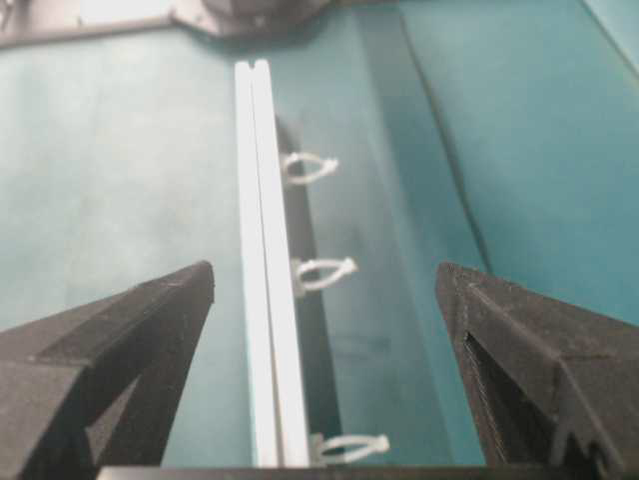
Can you tell how far the point at (346,306) is from the camera? Answer: about 45.8 cm
Please tell me the depth of the point at (324,350) as seen from the camera. Answer: about 44.2 cm
Say the depth of the point at (332,211). Answer: about 50.4 cm
Which is closer: the point at (119,256), the point at (109,414)? Answer: the point at (109,414)
What distance separates the point at (119,256) from the point at (332,211)? Answer: about 16.9 cm
